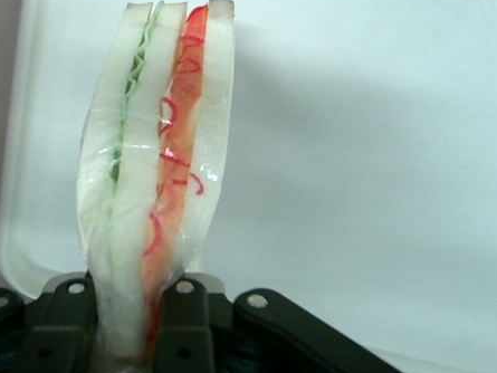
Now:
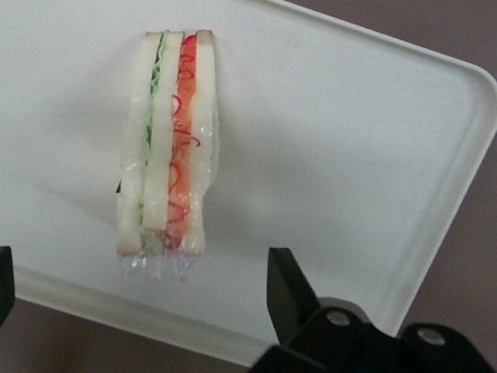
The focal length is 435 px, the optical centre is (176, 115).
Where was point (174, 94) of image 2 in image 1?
moved
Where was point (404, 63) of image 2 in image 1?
out of view
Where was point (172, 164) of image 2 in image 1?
moved
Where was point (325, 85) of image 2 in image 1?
[494, 62]
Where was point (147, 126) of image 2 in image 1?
moved
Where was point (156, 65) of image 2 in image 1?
moved
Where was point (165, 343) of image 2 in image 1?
hidden
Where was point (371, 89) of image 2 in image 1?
out of view
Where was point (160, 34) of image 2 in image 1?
moved
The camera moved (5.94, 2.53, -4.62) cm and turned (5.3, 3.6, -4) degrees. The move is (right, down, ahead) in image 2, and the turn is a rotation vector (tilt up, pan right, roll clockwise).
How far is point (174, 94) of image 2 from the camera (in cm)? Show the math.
Match in image 1: it moved, so can't triangulate
Estimated depth ~ 25.1 cm
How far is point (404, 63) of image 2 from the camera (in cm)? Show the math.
Match in image 1: out of view, so can't triangulate
Estimated depth ~ 29.1 cm
